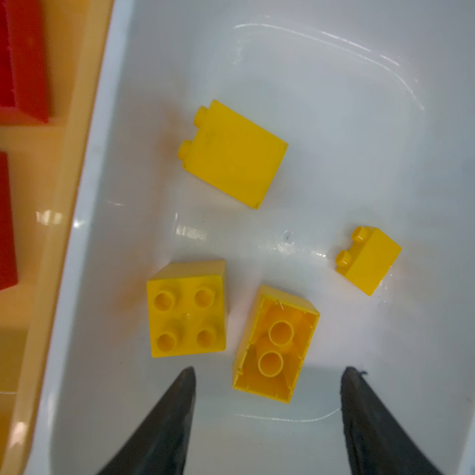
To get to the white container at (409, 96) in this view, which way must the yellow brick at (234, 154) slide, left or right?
Right.

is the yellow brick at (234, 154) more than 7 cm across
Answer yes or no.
No.

